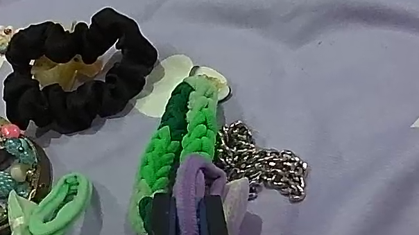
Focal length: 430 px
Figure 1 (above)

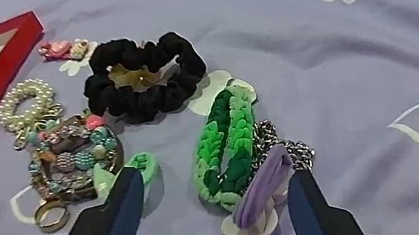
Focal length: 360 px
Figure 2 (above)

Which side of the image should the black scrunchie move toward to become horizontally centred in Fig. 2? Right.
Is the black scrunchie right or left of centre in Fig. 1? Left.
